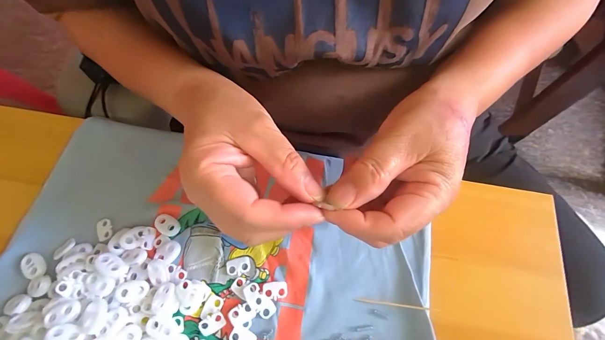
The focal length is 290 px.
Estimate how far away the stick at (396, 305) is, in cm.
21.6
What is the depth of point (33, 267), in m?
0.225
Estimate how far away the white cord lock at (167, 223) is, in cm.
24.1
